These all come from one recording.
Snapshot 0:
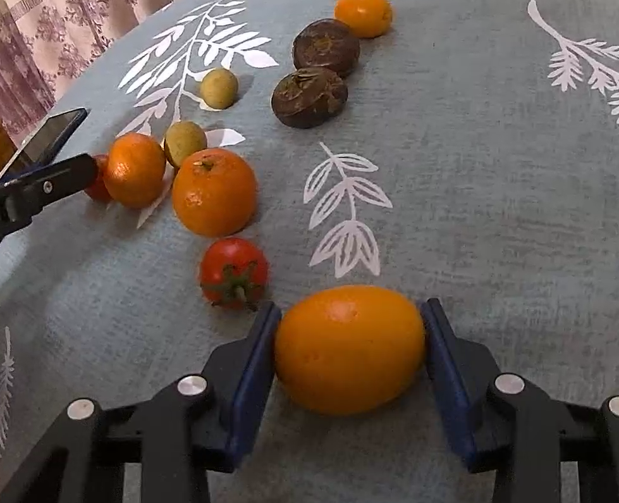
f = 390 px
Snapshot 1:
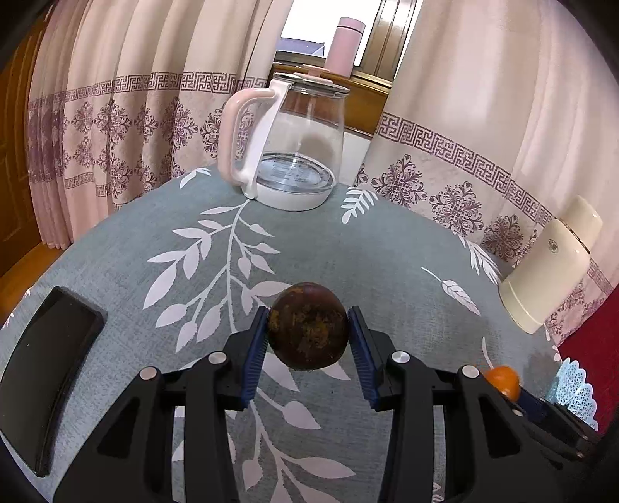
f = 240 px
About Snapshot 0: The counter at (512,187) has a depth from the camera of 138 mm.
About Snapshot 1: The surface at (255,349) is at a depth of 85 mm.
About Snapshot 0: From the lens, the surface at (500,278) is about 122 mm away.
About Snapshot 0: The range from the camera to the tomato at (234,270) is 136 mm.
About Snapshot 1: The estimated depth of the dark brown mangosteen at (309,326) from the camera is 104 mm.
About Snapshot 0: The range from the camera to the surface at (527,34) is 188 mm.
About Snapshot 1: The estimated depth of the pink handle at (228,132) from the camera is 238 mm.
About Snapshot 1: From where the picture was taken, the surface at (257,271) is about 228 mm away.
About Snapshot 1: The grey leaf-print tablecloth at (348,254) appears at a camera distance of 286 mm.
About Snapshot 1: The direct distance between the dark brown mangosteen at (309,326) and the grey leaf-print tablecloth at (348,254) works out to 192 mm.
